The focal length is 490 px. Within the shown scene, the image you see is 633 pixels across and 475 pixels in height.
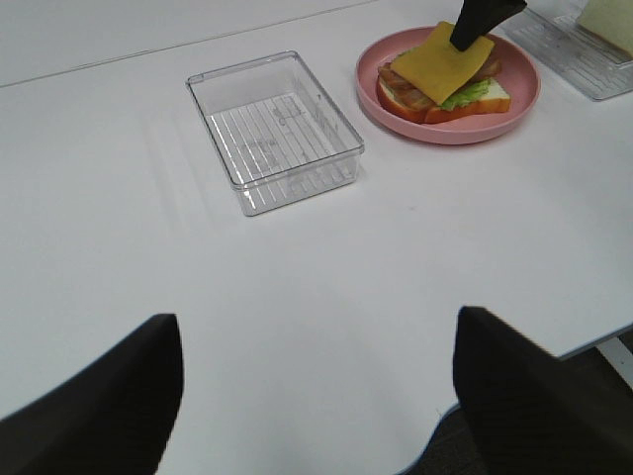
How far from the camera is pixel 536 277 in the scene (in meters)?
0.421

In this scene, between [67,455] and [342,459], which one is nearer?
[67,455]

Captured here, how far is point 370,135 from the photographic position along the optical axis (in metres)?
0.548

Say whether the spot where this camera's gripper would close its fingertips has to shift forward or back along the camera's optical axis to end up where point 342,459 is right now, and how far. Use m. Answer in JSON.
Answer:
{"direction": "forward", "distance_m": 0.210}

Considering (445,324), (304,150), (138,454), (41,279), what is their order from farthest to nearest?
(304,150), (41,279), (445,324), (138,454)

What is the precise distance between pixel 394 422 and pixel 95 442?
30.5 centimetres

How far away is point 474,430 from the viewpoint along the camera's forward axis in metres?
0.110

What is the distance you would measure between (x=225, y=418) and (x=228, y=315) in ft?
0.270

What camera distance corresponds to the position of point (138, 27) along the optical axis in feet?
2.357

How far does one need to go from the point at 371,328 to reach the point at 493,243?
143 mm

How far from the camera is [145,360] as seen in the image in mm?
97

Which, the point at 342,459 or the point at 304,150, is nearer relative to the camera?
the point at 342,459

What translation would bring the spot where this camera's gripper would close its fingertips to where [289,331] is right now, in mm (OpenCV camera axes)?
(-21, 61, 273)

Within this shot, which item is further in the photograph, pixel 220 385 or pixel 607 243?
pixel 607 243

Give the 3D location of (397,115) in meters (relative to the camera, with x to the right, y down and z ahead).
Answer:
(0.093, -0.114, 0.552)

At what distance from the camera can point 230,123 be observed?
1.868ft

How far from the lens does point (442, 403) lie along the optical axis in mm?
354

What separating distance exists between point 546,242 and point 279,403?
10.82 inches

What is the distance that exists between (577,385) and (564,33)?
0.618 m

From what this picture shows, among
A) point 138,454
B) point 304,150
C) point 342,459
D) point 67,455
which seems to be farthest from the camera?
point 304,150

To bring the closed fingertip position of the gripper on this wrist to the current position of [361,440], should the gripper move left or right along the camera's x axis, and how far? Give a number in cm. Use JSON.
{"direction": "right", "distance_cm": 3.2}

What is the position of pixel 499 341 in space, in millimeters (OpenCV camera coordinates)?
(37, 25, 98)

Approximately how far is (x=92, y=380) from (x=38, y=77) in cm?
67.5

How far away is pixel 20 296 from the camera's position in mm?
424

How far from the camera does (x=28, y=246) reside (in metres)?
0.458

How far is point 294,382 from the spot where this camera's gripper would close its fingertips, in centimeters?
26.3

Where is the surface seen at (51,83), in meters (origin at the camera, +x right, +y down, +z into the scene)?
(-0.336, -0.169, 0.631)
